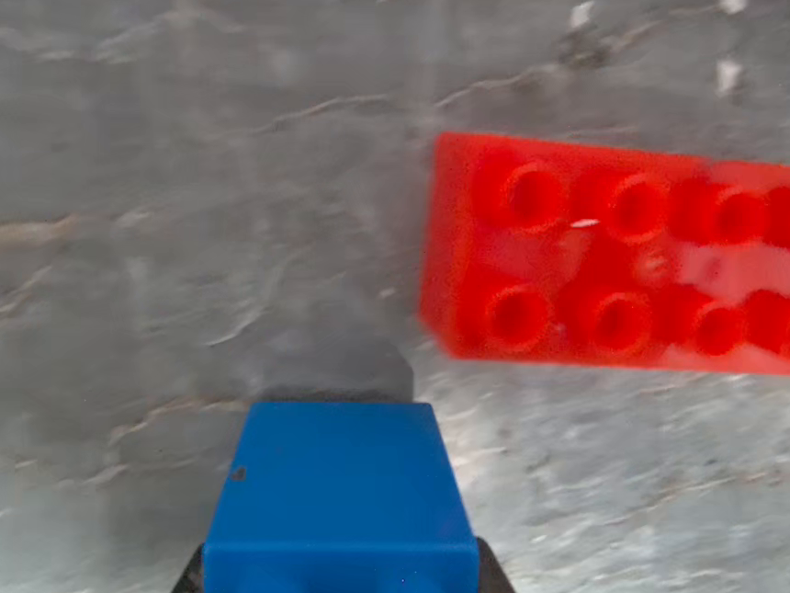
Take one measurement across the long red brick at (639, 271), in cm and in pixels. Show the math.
Real span ≈ 3.1 cm
Edge pixels: (629, 367), (652, 153)
Span in pixels = √((652 - 629)² + (367 - 153)²) = 215 px
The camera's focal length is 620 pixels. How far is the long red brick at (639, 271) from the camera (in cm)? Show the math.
Depth = focal length × real span / span in pixels = 620 × 3.1 / 215 = 8.9 cm
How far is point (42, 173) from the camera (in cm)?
9.8
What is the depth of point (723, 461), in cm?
12.4
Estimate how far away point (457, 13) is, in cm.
10.3
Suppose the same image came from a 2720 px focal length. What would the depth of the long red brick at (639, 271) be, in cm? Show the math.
Depth = focal length × real span / span in pixels = 2720 × 3.1 / 215 = 39.2 cm
